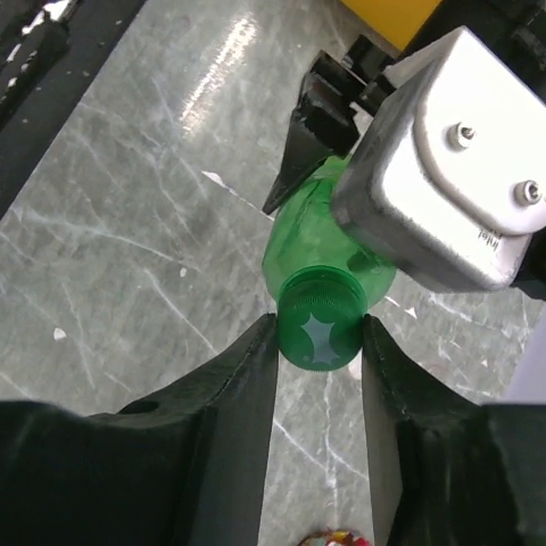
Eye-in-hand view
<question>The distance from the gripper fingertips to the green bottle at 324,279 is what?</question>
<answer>Approx. 1.6 centimeters.</answer>
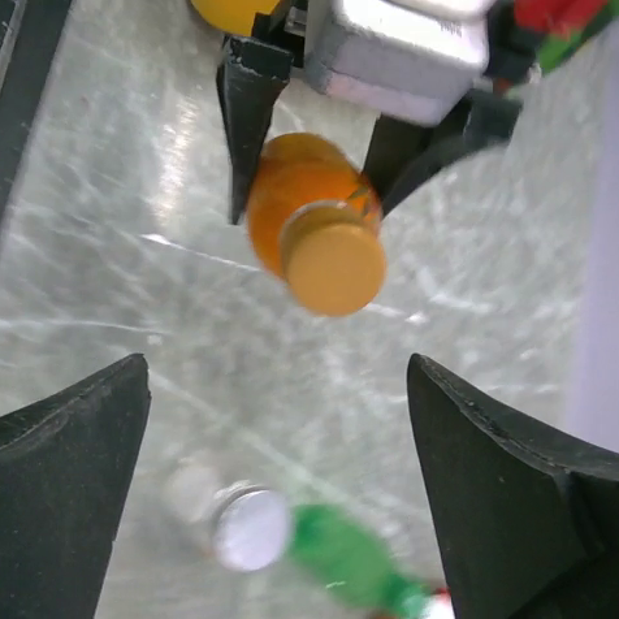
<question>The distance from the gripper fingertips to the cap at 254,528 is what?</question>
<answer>Approx. 23.3 centimeters.</answer>
